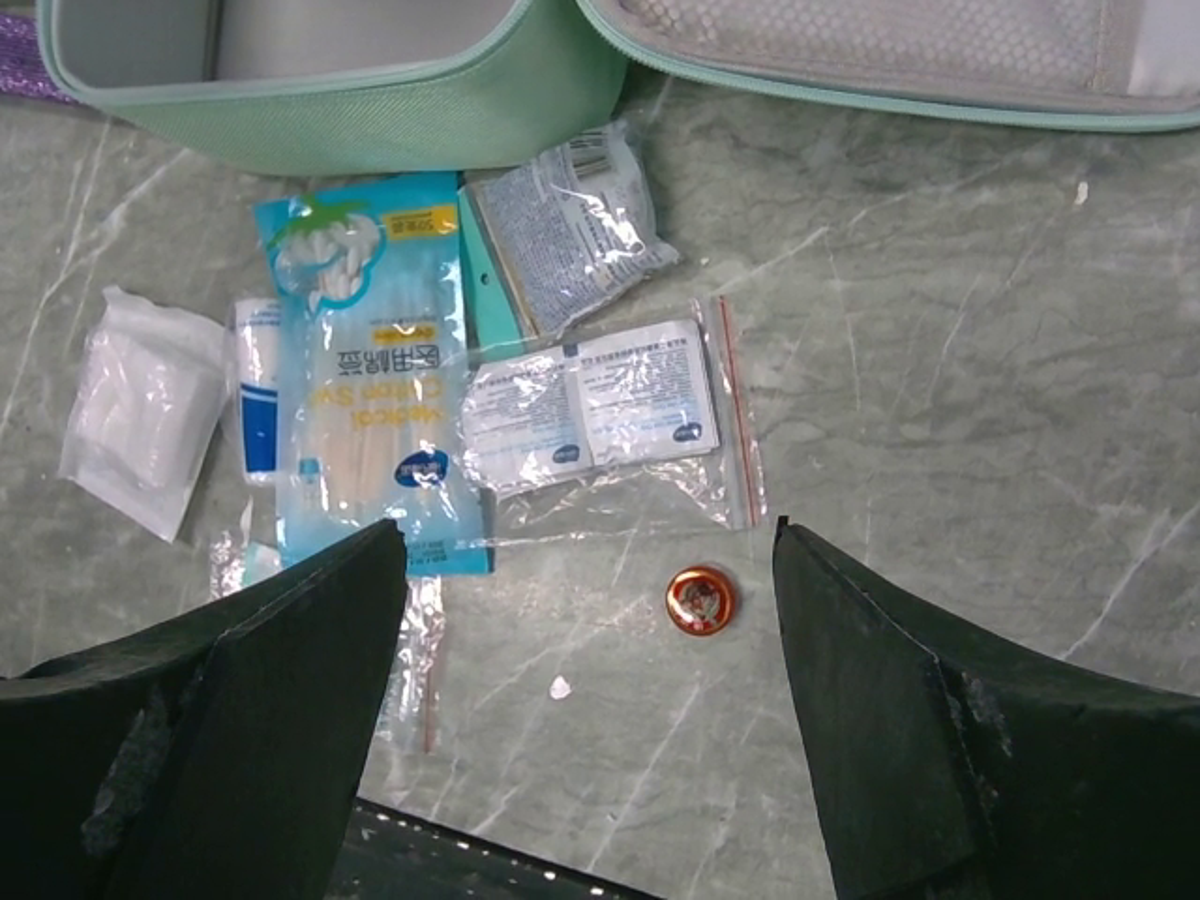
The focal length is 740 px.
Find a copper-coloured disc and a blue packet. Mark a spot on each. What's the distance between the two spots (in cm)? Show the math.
Copper-coloured disc: at (698, 600), depth ≈ 27.8 cm
Blue packet: at (366, 375), depth ≈ 31.2 cm
Difference in the image plane ≈ 16.3 cm
Depth difference = 31.2 − 27.8 = 3.4 cm
Straight-line distance = √(difference in the image plane² + depth difference²) = √(16.3² + 3.4²) = 16.7 cm
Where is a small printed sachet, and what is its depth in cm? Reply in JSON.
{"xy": [565, 225], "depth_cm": 28.2}
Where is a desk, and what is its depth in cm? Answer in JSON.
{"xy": [938, 375], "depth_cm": 25.9}
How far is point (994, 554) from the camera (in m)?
0.252
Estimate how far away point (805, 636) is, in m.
0.122
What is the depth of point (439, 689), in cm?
32.2
